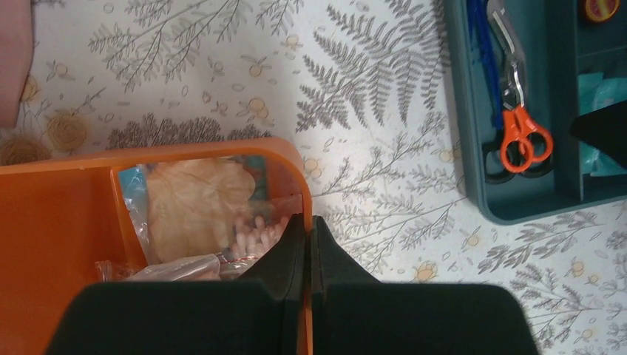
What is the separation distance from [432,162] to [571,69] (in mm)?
111

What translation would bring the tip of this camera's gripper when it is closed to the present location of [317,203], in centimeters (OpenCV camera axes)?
(0.4, -0.1, 10.2)

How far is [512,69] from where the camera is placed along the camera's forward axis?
0.231 metres

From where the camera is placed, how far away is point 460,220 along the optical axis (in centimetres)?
25.9

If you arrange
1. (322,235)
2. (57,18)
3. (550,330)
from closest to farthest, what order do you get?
(322,235) < (57,18) < (550,330)

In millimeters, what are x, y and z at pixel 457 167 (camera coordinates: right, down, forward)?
(112, -11, 250)

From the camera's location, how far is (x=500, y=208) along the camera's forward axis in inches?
9.83

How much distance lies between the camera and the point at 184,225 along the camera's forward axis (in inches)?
9.00

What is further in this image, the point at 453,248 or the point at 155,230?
the point at 453,248

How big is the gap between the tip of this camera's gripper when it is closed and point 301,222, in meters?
0.022

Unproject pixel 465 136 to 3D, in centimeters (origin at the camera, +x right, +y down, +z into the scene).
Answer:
(11.0, -3.3, 23.2)

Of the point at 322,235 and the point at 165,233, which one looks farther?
the point at 165,233

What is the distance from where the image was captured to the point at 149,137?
0.235 metres

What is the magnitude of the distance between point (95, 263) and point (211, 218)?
0.078 metres

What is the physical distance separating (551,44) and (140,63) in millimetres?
297

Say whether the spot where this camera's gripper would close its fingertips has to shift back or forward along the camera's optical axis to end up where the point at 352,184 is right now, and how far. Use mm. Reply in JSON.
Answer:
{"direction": "forward", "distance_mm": 100}

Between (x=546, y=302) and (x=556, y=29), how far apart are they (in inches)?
8.81

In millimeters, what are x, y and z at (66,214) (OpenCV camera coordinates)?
(-148, 20, 187)

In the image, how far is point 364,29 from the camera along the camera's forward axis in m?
0.226

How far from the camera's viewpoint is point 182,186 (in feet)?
0.735

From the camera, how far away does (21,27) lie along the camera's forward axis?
0.210m

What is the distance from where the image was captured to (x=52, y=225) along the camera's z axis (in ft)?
0.582

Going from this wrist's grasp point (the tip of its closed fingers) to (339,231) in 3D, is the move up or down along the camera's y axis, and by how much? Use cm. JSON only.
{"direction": "down", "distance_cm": 2.2}

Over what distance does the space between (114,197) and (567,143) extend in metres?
0.337

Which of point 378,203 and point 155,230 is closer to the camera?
point 155,230

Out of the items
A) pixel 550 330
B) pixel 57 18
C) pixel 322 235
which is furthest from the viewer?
pixel 550 330

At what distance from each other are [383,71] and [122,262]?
23.7 cm
